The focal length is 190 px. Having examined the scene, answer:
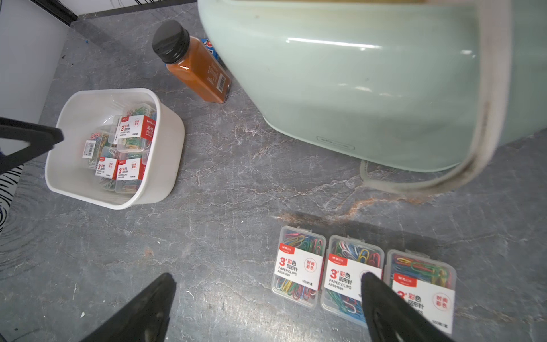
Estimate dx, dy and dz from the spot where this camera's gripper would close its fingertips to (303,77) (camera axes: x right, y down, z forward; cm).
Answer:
(2.2, -10.5, 2.4)

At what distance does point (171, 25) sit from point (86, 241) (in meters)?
0.393

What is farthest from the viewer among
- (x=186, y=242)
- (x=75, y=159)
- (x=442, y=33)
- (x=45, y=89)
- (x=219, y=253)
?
(x=45, y=89)

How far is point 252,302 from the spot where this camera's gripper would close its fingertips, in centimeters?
18.0

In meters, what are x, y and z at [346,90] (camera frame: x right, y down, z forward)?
(0.046, -0.044, 0.112)

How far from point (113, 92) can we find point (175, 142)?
0.126 m

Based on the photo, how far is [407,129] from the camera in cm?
12.1

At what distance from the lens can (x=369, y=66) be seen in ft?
0.298

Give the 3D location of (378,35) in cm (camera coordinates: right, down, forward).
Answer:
(4.7, -5.4, 8.2)

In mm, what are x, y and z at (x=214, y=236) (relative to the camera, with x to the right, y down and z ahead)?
(-76, 88, 273)

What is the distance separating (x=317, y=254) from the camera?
0.202 meters

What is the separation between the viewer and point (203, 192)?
0.292 meters

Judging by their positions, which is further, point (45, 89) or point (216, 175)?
point (45, 89)

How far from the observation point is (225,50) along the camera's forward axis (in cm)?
13.5

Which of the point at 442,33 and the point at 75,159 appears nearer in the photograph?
the point at 442,33

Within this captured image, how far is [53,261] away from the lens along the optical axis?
0.384m

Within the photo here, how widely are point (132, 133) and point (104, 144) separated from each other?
0.385 feet

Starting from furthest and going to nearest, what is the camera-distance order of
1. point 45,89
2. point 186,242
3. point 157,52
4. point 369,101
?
point 45,89 > point 186,242 > point 157,52 > point 369,101

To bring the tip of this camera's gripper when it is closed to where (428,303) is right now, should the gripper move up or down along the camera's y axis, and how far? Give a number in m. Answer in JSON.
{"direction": "down", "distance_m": 0.057}

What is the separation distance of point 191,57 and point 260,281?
0.881 feet

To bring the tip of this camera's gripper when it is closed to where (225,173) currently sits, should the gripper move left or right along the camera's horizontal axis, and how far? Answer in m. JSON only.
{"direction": "left", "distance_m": 0.064}

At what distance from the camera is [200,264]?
273 mm

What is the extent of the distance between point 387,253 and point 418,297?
3.8 centimetres

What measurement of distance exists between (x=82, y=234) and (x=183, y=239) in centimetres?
24.3

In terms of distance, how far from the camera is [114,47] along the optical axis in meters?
0.436

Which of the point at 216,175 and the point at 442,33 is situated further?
the point at 216,175

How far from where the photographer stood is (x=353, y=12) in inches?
3.31
